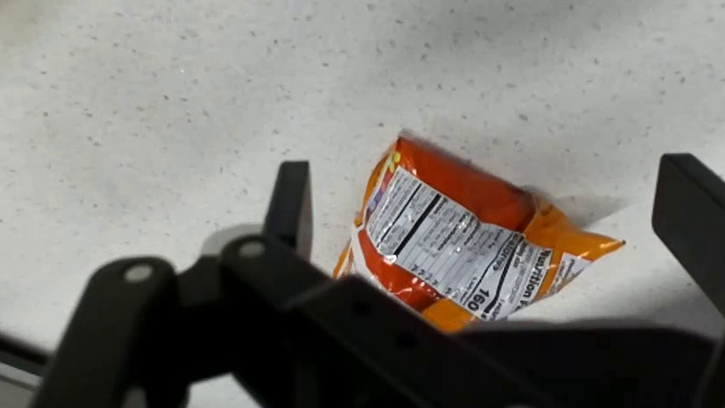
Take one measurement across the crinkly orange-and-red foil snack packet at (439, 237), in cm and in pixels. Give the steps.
Physical size ≈ 9.6 cm
Opposite edges: (362, 203), (558, 291)
Size in the image = √((558 − 362)² + (291 − 203)²) = 215 px
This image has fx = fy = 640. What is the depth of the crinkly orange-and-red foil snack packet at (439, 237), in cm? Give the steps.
Depth = focal length × physical size ÷ size in the image = 640 × 9.6 ÷ 215 = 28.6 cm
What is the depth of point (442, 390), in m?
0.074
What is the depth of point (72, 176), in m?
0.330
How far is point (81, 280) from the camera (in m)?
0.399
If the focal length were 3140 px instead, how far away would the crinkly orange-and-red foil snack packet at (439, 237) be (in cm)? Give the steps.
Depth = focal length × physical size ÷ size in the image = 3140 × 9.6 ÷ 215 = 140.2 cm
